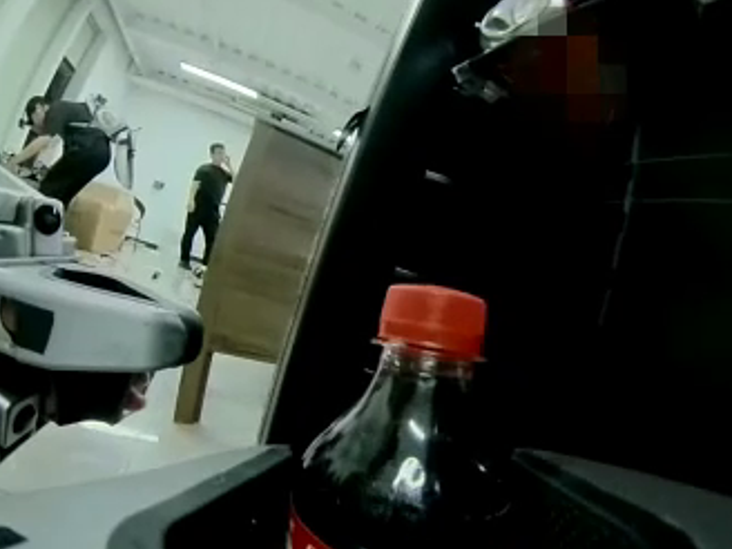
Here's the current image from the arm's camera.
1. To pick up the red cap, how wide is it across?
18 mm
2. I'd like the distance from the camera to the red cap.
99 mm
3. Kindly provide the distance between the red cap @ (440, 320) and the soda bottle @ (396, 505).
54 mm
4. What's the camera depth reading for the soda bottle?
83 mm
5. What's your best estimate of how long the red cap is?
31 mm
